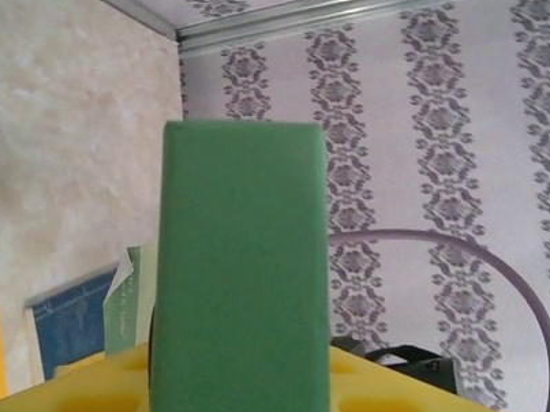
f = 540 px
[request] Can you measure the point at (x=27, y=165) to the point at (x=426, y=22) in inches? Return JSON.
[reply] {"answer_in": 21.4}
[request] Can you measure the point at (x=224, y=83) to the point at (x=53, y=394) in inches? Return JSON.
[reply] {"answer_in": 30.2}
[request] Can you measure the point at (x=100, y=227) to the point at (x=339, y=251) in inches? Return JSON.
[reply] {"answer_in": 13.7}
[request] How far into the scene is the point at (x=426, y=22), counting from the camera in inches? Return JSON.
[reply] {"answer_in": 28.5}
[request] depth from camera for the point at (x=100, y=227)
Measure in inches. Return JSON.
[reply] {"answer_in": 21.3}
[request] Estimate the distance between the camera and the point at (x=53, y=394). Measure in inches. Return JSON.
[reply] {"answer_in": 2.9}
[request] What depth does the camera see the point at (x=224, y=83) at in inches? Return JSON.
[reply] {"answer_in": 31.9}
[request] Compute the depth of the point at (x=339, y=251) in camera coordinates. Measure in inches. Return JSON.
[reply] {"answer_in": 30.0}
